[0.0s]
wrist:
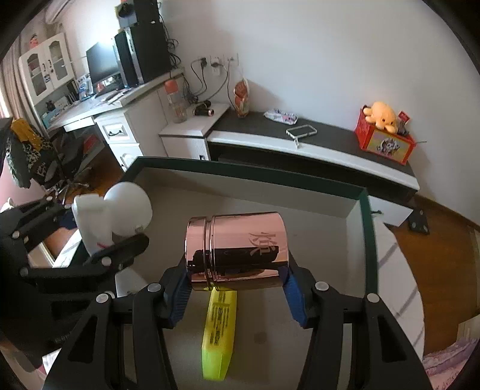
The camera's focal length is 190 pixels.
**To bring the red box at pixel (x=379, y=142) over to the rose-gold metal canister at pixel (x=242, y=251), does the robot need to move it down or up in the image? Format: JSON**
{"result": "down"}

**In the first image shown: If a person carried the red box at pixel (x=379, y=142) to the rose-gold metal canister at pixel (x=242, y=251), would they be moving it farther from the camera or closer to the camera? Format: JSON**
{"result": "closer"}

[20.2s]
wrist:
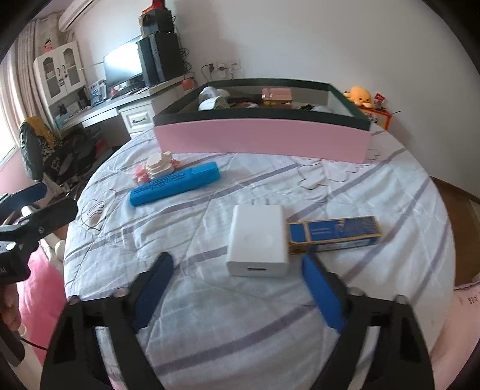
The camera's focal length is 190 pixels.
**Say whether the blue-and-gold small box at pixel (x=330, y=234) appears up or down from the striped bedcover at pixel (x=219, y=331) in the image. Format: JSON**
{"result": "up"}

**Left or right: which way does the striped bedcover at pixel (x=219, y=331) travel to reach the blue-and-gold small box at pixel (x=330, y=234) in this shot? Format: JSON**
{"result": "right"}

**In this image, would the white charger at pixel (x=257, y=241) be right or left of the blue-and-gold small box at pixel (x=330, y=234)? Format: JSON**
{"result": "left"}

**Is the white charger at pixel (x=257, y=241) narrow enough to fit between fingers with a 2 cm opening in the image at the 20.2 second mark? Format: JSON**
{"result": false}

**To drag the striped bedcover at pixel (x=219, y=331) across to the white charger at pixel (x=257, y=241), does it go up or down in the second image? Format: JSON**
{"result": "up"}

